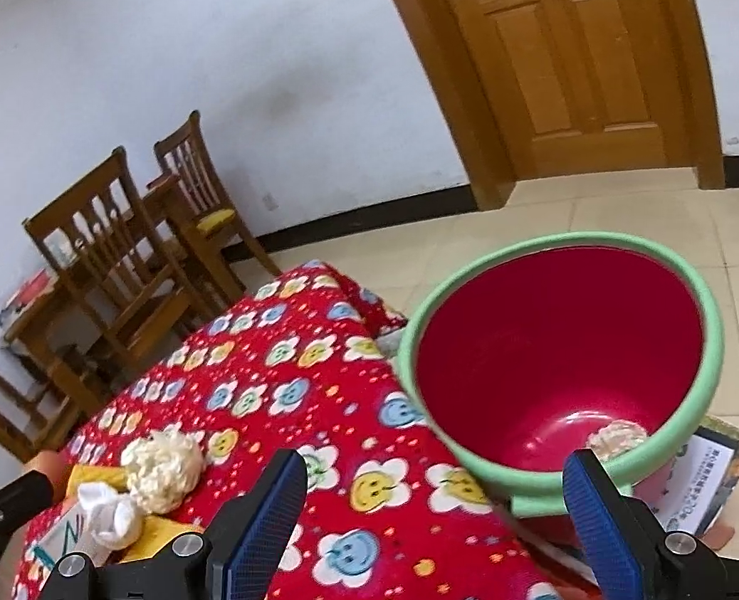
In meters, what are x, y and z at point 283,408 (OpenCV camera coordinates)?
(-0.068, 0.082, 0.332)

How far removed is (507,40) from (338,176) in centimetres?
96.8

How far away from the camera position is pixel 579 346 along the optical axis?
16.82 inches

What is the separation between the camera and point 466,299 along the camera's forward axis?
0.40 metres

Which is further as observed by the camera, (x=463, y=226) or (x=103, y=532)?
(x=463, y=226)

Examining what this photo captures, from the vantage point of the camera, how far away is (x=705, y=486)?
0.34 metres

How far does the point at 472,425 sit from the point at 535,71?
154.4 cm

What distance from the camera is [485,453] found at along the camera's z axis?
1.497ft

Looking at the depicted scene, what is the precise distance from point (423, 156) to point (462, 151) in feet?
0.59

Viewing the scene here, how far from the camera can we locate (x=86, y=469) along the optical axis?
0.971 ft

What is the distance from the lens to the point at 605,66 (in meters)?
1.30

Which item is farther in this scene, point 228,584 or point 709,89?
point 709,89

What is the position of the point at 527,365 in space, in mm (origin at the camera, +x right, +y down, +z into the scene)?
(171, 70, 451)

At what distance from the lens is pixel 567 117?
1.52 m

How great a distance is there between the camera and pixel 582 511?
8.5 cm

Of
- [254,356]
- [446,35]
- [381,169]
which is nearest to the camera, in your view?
[254,356]

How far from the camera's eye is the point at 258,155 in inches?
83.99

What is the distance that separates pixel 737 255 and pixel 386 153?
4.560ft

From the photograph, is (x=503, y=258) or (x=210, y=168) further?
(x=210, y=168)

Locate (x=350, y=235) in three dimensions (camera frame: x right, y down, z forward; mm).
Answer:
(-97, -320, 2172)

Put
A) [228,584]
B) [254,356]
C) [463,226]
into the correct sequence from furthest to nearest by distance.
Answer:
1. [463,226]
2. [254,356]
3. [228,584]

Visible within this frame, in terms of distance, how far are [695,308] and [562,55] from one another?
1529 millimetres

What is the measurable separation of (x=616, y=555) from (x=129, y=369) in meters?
1.45
